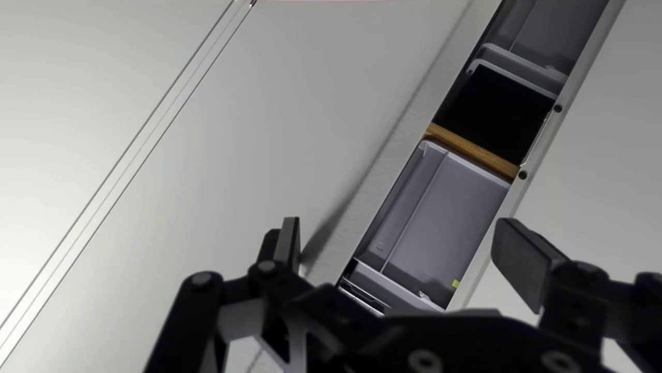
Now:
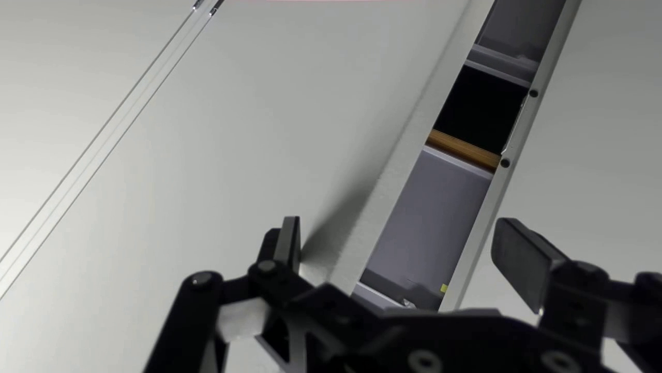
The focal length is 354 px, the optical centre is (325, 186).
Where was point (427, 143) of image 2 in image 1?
[452, 149]
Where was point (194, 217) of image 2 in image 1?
[237, 208]
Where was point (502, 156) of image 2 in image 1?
[521, 168]
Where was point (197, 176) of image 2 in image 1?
[239, 169]
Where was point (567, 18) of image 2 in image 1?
[601, 32]
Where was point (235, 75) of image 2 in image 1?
[274, 71]
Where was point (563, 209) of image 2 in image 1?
[571, 223]
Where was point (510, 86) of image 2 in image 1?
[537, 96]
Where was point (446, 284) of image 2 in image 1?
[458, 280]
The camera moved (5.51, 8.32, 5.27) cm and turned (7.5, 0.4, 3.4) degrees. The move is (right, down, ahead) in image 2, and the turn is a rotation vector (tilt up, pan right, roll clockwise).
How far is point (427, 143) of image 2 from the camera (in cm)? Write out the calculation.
Same point in image 1: (452, 149)
Lens distortion: small
Without the rotation = (452, 149) rotated by (-7.5, -0.4, -3.4) degrees = (447, 188)
Shift in y = 188 - 143 = 45 px
Pixels from centre = 188 - 186 = 2 px
Depth = (focal length * move down - pixels from centre * move ahead) / shift = (354 * 8.32 - 2 * 5.27) / 45 = (2945.28 - 10.54) / 45 = 2934.74 / 45 = 65.2 cm
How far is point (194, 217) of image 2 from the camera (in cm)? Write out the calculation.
Same point in image 1: (237, 208)
Lens distortion: small
Without the rotation = (237, 208) rotated by (-7.5, -0.4, -3.4) degrees = (236, 261)
Shift in y = 261 - 217 = 44 px
Pixels from centre = 261 - 186 = 75 px
Depth = (focal length * move down - pixels from centre * move ahead) / shift = (354 * 8.32 - 75 * 5.27) / 44 = (2945.28 - 395.25) / 44 = 2550.03 / 44 = 58.0 cm
